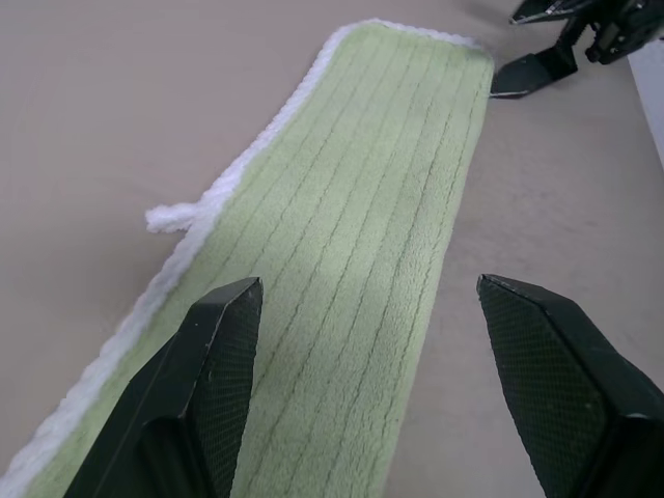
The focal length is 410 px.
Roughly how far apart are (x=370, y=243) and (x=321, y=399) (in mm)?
73

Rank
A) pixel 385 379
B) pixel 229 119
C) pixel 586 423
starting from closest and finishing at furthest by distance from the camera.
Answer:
pixel 586 423
pixel 385 379
pixel 229 119

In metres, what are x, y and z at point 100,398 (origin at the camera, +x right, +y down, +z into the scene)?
(-0.075, 0.048, 0.130)

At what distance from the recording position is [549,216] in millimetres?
217

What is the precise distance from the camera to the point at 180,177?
186mm

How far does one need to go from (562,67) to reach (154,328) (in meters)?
0.308

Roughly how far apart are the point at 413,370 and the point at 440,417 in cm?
1.8

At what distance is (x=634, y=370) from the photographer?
0.063 metres

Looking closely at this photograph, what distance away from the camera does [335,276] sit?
17.0 cm

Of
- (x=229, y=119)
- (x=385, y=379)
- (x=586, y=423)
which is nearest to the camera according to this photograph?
(x=586, y=423)

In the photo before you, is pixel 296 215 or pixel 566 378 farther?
pixel 296 215

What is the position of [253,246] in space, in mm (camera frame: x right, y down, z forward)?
(-33, -2, 172)

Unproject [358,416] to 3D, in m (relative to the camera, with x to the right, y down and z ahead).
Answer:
(0.009, 0.057, 0.139)

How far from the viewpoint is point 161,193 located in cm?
18.0

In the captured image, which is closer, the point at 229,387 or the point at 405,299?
the point at 229,387

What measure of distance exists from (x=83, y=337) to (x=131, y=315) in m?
0.017

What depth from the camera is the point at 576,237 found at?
0.211 m

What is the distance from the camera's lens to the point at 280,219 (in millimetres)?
182

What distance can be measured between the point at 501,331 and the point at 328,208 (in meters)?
0.114

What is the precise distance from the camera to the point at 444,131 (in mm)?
239

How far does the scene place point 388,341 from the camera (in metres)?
0.157

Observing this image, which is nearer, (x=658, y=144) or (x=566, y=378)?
(x=566, y=378)

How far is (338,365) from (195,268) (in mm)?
68
